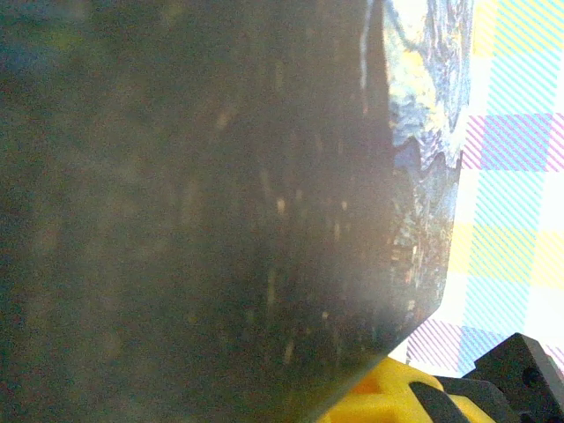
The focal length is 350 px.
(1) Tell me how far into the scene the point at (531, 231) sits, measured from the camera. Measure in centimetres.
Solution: 53.0 cm
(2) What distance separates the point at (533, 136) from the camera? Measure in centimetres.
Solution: 52.1 cm
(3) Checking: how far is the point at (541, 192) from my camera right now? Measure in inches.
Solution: 20.5 in
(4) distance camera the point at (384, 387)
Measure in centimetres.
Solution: 6.0 cm
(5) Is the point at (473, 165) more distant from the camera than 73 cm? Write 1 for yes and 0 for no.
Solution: 0
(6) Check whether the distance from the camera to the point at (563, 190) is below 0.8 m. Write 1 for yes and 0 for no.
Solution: 1
